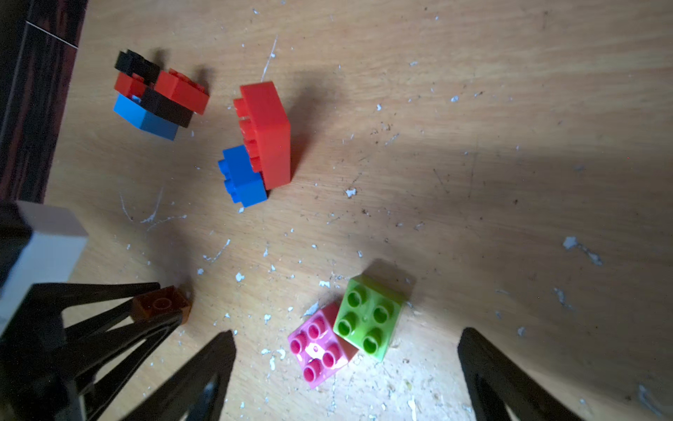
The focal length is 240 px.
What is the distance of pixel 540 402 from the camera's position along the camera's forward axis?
0.062 meters

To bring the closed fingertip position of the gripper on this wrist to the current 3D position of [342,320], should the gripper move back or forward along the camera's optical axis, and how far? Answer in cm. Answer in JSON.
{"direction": "forward", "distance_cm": 3.5}

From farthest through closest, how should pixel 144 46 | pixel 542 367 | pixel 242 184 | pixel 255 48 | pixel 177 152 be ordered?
1. pixel 144 46
2. pixel 177 152
3. pixel 255 48
4. pixel 242 184
5. pixel 542 367

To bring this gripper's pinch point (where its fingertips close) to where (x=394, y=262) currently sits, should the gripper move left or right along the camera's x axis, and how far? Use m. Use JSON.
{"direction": "right", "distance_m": 0.033}

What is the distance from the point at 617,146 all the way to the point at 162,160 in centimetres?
36.0

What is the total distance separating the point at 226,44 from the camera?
0.777ft

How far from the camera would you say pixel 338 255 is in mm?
162

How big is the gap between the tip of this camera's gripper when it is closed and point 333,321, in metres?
0.049

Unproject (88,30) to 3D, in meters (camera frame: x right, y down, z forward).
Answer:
(-0.422, -0.278, 0.394)

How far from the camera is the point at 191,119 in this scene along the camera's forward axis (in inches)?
9.74

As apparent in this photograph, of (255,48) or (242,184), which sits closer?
(242,184)

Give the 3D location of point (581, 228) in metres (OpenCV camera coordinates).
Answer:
(0.115, 0.009, 0.112)

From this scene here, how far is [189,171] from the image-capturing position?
0.239 m

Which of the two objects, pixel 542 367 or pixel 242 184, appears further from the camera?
pixel 242 184

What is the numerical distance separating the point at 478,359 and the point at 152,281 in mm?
294

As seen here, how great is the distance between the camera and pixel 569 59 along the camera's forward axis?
12.1cm

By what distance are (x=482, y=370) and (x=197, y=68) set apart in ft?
1.072

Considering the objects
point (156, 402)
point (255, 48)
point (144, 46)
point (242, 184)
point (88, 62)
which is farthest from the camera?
point (88, 62)

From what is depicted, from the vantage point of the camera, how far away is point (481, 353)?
0.084 meters

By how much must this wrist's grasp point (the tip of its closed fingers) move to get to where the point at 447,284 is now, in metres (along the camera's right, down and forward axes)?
(0.060, -0.011, 0.037)

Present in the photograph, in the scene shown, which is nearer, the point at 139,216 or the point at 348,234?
the point at 348,234

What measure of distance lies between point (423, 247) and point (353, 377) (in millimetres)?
88

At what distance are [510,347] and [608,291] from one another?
4.8 cm

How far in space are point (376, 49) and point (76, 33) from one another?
66.0 centimetres

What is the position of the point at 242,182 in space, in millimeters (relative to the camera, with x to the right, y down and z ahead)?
(-67, -17, 162)

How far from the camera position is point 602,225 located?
0.357 feet

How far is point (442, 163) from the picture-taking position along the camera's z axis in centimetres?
14.1
